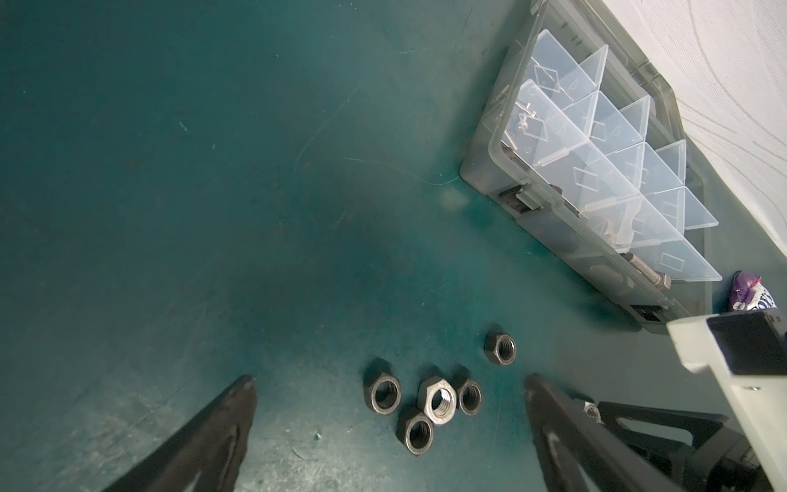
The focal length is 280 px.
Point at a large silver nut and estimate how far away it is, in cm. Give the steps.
Position in the image: (435, 392)
Opposite edges: (421, 383), (453, 415)
Apparent span = sqrt((453 - 421)^2 + (415 - 383)^2) = 45 px
Physical span: about 2.8 cm
Depth = focal length * physical span / apparent span = 280 * 2.8 / 45 = 17.4 cm
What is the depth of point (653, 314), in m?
0.267
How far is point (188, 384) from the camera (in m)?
0.138
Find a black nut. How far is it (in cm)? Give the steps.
Position in the image: (416, 427)
Opposite edges: (402, 442), (429, 419)
Apparent span = sqrt((429 - 402)^2 + (442 - 419)^2) = 35 px
Physical span: about 2.1 cm
Depth = focal length * physical span / apparent span = 280 * 2.1 / 35 = 16.8 cm
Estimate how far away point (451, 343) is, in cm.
20.4
